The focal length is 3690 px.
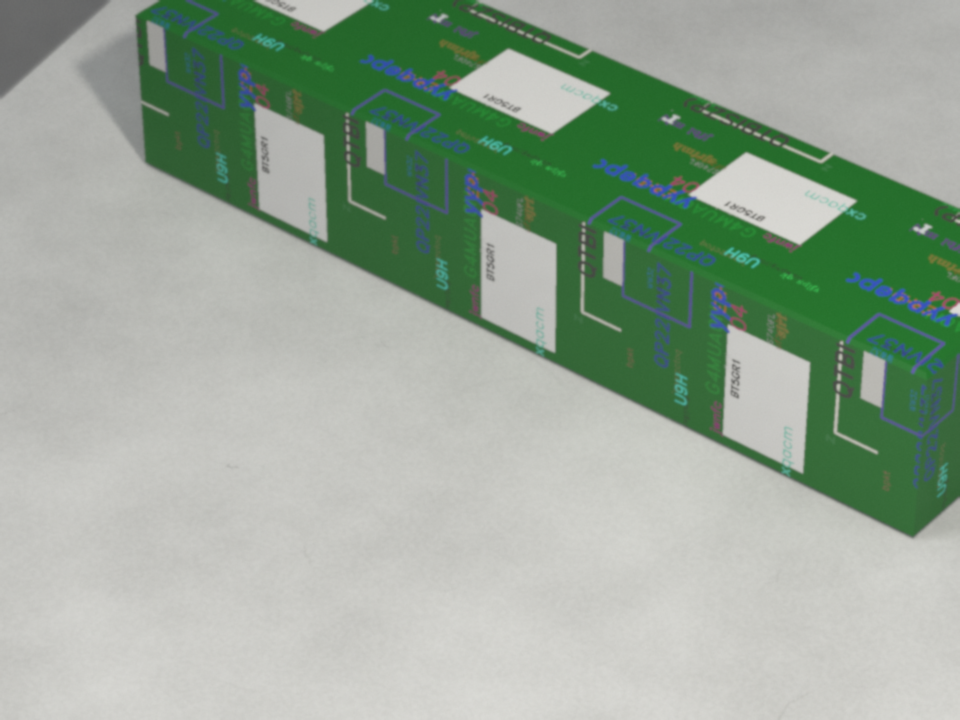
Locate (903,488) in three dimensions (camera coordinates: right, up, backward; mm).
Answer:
(73, -22, -640)

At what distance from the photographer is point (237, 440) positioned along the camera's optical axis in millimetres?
668

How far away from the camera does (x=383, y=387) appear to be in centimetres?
68.0

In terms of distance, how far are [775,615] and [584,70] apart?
0.125 metres

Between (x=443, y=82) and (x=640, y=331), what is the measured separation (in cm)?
6.7

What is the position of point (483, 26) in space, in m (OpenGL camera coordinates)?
(0.001, 0.064, -0.712)

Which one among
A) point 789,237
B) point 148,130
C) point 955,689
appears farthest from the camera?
point 148,130

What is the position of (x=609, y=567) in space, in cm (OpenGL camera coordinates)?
(2.2, -3.6, -63.9)

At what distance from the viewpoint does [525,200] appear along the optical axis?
668 mm

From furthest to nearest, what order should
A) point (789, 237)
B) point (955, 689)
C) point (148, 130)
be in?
1. point (148, 130)
2. point (789, 237)
3. point (955, 689)

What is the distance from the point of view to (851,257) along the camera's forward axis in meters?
0.650

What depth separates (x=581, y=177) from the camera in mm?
671

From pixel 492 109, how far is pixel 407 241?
0.099 feet

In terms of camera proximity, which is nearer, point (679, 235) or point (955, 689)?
point (955, 689)

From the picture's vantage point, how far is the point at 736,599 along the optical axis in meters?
0.632

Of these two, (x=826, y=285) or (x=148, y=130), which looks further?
(x=148, y=130)

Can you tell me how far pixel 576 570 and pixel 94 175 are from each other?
154 millimetres

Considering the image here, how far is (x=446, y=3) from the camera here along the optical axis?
2.359ft

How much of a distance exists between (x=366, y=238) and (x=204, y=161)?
0.042 m

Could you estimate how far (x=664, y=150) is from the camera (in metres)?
0.678

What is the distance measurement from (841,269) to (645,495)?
0.174 feet

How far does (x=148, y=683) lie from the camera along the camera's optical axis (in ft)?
2.019

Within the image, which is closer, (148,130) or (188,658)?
(188,658)
